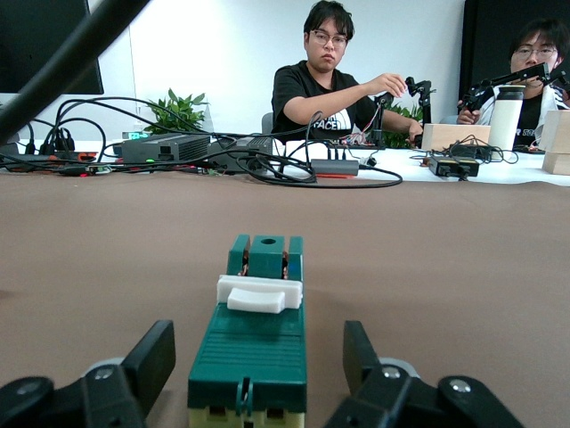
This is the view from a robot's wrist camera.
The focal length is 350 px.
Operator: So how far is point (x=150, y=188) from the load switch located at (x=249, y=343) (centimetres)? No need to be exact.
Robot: 45 cm
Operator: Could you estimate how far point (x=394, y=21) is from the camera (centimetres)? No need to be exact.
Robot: 344 cm
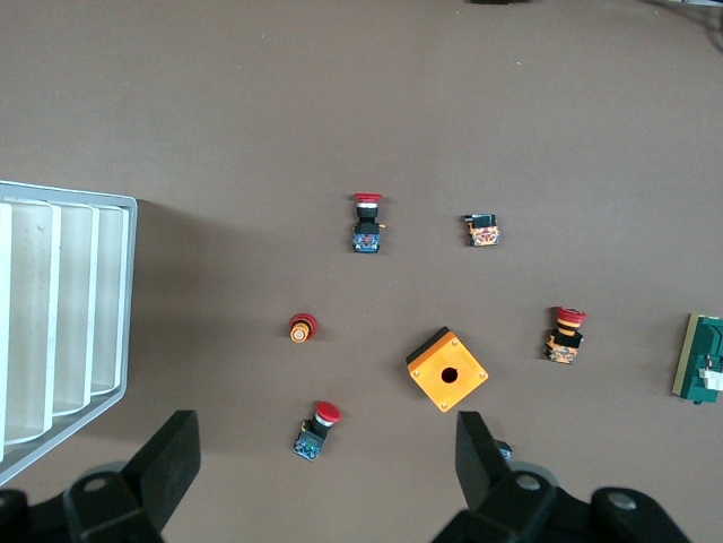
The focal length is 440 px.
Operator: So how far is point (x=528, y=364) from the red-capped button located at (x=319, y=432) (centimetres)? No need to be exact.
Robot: 32 cm
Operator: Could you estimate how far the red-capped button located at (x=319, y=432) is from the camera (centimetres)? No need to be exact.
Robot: 62 cm
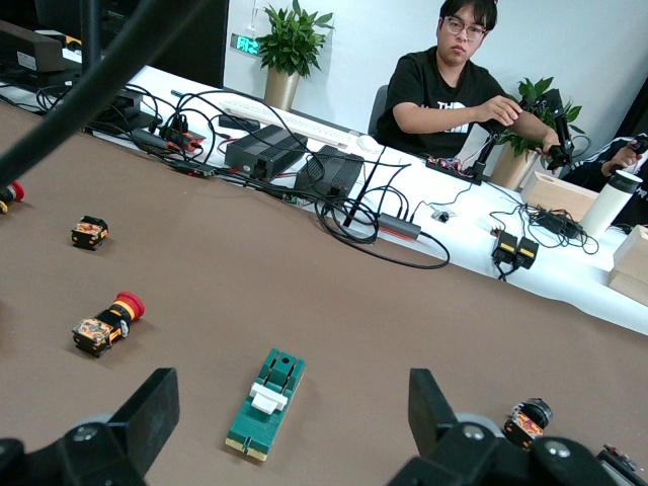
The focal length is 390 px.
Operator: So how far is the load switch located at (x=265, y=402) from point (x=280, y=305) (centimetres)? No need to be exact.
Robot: 20 cm
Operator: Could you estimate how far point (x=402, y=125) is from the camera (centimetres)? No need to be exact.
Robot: 138 cm
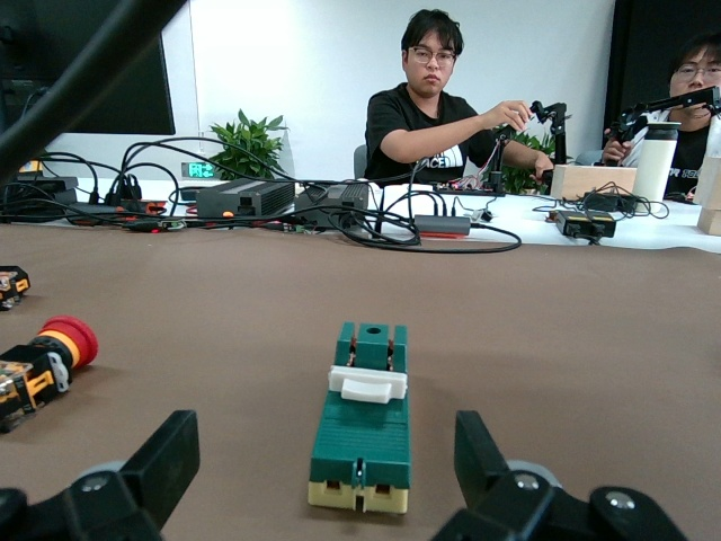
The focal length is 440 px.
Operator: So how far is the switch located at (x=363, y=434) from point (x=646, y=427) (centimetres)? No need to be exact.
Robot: 18 cm
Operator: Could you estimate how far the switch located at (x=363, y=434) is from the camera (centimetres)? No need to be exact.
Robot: 20 cm
